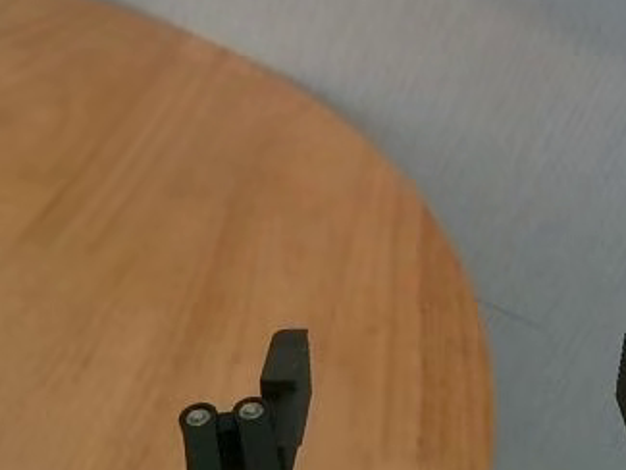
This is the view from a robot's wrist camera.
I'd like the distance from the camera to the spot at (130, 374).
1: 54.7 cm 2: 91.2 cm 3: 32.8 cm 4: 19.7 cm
3: 32.8 cm
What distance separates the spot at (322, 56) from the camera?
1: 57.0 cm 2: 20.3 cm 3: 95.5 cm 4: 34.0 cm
1: 57.0 cm
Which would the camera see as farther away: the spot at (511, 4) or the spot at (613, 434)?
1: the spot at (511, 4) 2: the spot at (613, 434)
2: the spot at (613, 434)
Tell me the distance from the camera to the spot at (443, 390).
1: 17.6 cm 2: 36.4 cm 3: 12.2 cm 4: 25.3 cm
2: 36.4 cm
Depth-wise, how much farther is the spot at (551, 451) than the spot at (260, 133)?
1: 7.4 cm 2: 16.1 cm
2: 16.1 cm
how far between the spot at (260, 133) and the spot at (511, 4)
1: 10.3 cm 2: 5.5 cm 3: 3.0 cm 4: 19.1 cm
4: 19.1 cm
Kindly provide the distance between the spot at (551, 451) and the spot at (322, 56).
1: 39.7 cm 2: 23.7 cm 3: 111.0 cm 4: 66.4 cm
1: 39.7 cm
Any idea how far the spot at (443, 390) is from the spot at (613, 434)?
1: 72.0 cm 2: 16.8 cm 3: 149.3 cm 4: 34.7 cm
4: 34.7 cm
